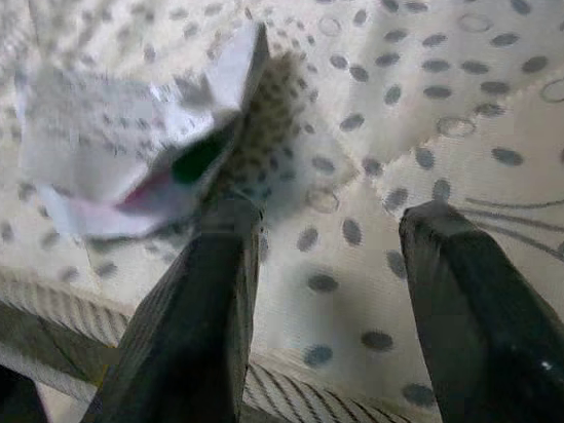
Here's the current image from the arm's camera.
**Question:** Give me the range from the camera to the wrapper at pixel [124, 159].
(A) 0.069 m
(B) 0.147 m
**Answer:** (B) 0.147 m

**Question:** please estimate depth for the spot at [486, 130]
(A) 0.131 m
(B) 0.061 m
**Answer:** (A) 0.131 m

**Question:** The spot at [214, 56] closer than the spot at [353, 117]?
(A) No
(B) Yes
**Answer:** (A) No

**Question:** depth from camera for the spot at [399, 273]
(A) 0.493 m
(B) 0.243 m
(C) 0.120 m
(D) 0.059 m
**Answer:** (C) 0.120 m

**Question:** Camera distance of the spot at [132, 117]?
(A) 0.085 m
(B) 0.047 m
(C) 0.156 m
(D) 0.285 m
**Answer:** (C) 0.156 m

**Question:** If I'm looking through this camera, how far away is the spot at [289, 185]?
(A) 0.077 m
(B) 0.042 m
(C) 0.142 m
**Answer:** (C) 0.142 m

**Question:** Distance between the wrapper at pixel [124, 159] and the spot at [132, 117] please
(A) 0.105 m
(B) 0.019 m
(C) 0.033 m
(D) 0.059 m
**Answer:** (B) 0.019 m

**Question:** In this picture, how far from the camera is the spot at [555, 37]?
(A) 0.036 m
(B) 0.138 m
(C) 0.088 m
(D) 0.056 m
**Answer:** (B) 0.138 m

